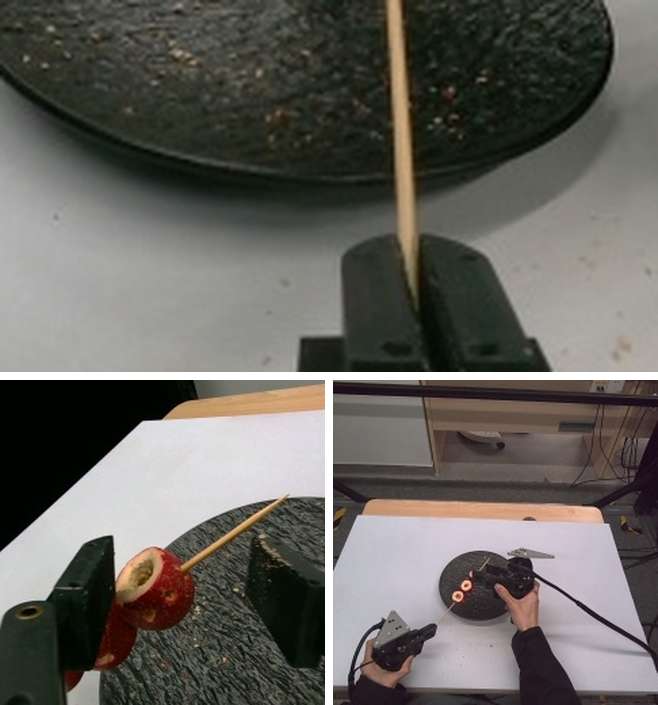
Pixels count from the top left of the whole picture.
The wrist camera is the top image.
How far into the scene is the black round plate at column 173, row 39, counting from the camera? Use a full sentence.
The black round plate at column 173, row 39 is at a depth of 0.237 meters.
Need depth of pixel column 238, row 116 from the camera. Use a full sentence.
The camera is separated from pixel column 238, row 116 by 0.205 meters.
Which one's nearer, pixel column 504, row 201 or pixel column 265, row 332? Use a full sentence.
In the depth comparison of pixel column 504, row 201 and pixel column 265, row 332, the closer one is pixel column 265, row 332.
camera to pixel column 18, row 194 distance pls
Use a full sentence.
Pixel column 18, row 194 lies at roughly 0.193 meters from the camera.
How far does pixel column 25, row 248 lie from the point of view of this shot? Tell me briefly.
The depth of pixel column 25, row 248 is 0.179 meters.
